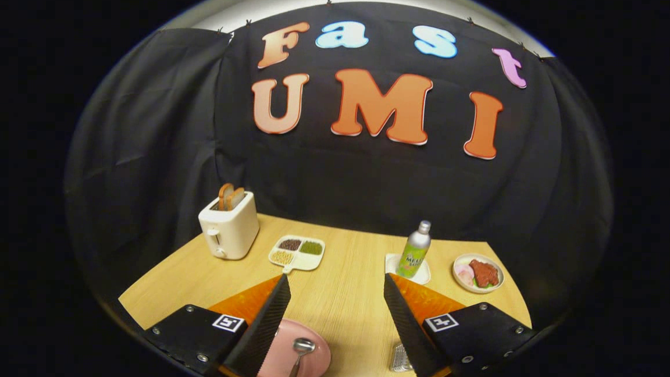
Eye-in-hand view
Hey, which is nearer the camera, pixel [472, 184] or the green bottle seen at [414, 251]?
the green bottle seen at [414, 251]

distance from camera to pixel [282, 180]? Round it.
about 85 cm

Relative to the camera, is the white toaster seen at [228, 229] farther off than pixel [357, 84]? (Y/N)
N

